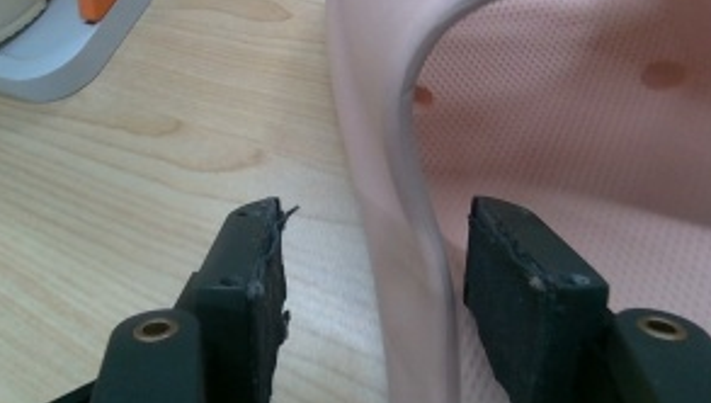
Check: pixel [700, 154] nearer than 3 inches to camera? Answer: Nope
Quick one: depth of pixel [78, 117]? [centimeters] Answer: 18.8 centimeters
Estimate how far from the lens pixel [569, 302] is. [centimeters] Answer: 7.2 centimeters
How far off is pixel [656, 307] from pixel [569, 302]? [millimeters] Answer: 59 millimeters
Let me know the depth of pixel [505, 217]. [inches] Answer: 3.7 inches
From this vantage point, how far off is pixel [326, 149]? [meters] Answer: 0.169 meters
